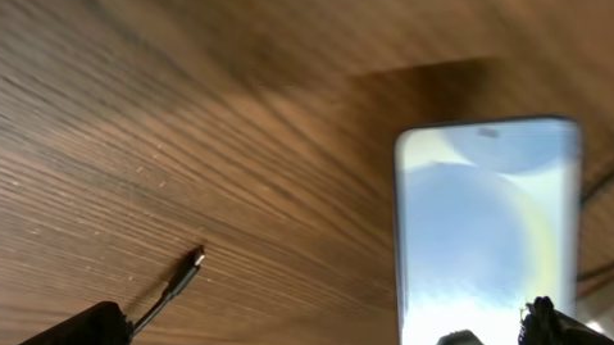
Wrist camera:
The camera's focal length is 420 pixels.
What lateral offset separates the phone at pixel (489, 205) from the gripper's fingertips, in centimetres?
Right by 6.1cm

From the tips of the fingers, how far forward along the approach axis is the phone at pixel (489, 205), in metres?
0.069m

